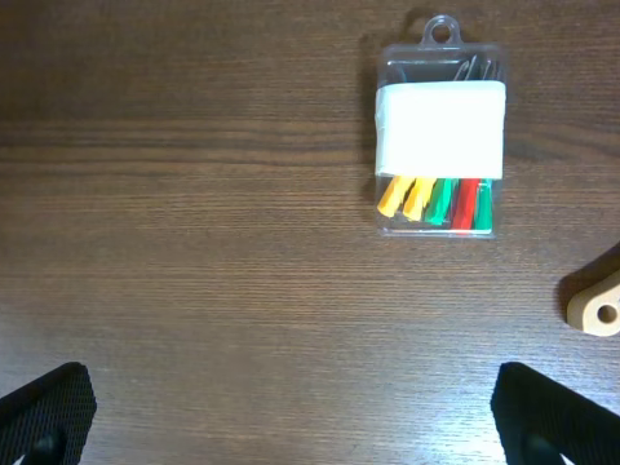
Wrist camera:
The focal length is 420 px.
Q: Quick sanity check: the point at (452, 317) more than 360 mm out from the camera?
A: no
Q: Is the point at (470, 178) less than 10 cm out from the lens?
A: no
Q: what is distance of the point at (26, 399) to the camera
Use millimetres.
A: around 72 mm
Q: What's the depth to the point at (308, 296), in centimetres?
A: around 27.2 cm
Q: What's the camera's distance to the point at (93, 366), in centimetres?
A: around 27.7 cm
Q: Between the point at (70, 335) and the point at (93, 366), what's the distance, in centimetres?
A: around 2.7 cm
